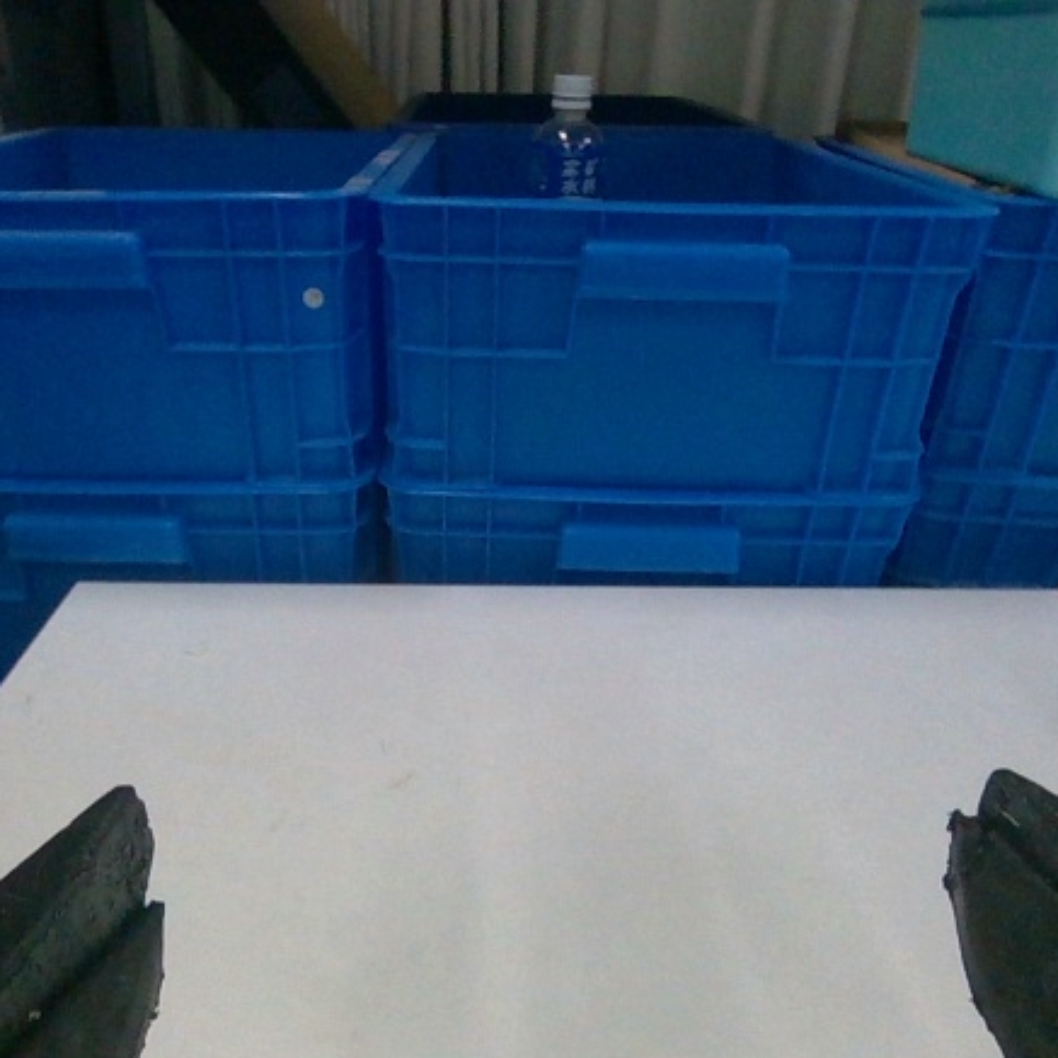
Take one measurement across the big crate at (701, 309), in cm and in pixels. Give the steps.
Physical span ≈ 29.5 cm
Opposite edges: (389, 306), (948, 312)
Span in pixels = √((948 − 389)² + (312 − 306)²) = 559 px
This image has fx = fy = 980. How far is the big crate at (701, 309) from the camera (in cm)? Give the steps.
Distance from the camera = focal length × physical span / span in pixels = 980 × 29.5 / 559 = 51.7 cm
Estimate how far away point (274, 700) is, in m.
0.48
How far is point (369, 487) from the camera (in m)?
0.57
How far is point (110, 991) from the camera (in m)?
0.09
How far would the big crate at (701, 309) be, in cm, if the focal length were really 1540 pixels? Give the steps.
Distance from the camera = focal length × physical span / span in pixels = 1540 × 29.5 / 559 = 81.3 cm
